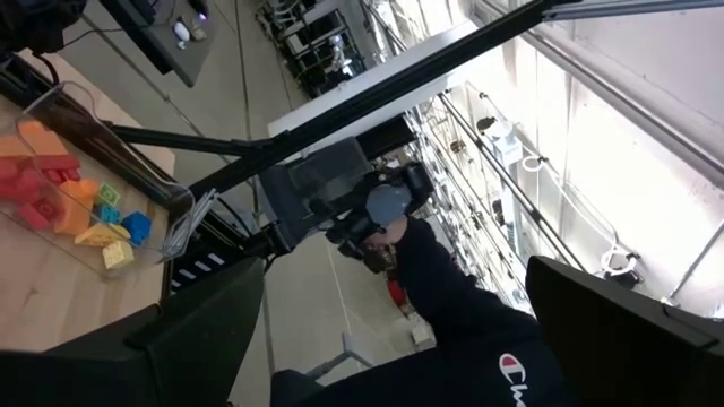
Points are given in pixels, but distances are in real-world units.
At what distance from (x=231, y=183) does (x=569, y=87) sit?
3627 mm

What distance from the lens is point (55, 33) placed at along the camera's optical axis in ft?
1.590

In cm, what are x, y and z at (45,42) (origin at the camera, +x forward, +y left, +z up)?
(48.6, 42.7, 22.0)

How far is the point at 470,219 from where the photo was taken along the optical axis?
501.5 cm

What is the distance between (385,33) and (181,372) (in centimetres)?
537.8

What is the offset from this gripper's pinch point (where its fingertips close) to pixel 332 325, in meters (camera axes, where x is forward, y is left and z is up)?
(3.443, 0.330, -1.127)

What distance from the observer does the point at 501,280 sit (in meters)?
4.976

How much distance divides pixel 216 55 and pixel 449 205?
341.1 cm

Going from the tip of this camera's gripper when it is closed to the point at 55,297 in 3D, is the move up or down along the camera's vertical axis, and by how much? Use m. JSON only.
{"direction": "down", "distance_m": 0.094}

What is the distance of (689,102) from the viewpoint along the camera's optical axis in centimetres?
227.9

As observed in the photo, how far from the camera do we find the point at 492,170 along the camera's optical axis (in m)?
4.892

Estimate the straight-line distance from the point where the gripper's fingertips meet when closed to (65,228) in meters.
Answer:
0.559

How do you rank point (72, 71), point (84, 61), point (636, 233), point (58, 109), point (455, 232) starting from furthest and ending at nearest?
point (455, 232) > point (636, 233) > point (84, 61) > point (72, 71) > point (58, 109)

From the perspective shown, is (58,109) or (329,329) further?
(329,329)

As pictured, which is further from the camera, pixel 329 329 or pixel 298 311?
pixel 329 329

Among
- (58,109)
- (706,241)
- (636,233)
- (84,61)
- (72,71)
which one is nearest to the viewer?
(58,109)

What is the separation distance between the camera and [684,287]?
326.7cm

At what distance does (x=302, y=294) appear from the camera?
10.738ft

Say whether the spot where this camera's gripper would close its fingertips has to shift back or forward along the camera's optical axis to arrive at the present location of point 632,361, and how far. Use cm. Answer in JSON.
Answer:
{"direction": "back", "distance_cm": 3.9}

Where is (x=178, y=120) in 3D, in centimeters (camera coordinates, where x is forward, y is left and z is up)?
(262.0, 134.3, 62.2)

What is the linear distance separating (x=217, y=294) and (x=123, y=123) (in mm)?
807

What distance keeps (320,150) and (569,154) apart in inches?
108.90

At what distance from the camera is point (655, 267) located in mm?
3449

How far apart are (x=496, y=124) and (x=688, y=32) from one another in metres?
2.546

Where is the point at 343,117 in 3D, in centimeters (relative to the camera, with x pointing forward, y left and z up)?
(68.9, 4.1, 16.9)

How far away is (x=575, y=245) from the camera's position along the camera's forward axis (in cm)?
455.9

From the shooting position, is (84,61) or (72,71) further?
(84,61)
